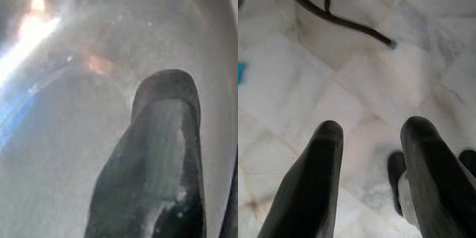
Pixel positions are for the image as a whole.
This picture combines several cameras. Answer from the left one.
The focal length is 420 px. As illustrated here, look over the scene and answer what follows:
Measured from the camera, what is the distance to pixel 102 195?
6.7 centimetres

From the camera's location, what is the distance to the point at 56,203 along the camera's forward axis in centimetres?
15.4

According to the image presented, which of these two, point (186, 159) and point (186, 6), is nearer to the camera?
point (186, 159)

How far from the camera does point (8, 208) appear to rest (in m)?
0.17

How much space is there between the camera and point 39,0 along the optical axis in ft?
0.63

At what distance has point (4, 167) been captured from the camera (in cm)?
19.2

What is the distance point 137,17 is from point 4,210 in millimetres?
92

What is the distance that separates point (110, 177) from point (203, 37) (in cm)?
6.9

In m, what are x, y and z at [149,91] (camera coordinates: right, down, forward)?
(0.007, -0.006, 0.087)

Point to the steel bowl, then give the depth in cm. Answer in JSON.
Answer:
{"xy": [63, 130], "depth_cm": 17.1}

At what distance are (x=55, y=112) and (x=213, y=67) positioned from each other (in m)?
0.09

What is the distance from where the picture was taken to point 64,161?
6.34 inches

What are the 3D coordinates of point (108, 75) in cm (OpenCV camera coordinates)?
(-0.4, -1.7, 16.3)

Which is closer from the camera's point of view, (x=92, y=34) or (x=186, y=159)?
(x=186, y=159)

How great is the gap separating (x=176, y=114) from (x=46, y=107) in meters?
0.12

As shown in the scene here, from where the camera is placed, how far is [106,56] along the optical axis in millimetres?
168

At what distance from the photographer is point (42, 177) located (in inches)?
6.58
